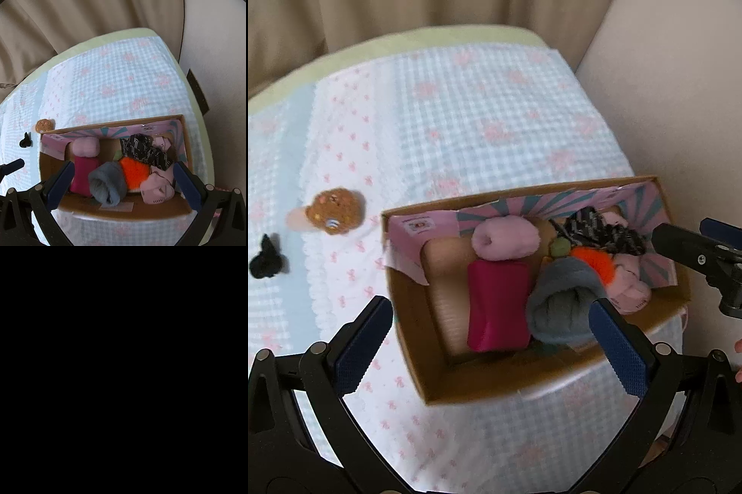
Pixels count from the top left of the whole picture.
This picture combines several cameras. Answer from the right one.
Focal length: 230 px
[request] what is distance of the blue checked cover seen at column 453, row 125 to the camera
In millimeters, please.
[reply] 319 millimeters
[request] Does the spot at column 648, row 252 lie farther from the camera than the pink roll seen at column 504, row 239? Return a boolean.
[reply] True
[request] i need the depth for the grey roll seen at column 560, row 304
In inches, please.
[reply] 8.3 inches
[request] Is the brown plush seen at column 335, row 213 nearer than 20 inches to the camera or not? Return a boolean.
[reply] True
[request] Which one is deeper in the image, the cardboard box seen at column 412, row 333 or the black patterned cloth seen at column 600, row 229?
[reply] The black patterned cloth
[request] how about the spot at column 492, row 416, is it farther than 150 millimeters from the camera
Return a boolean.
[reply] True
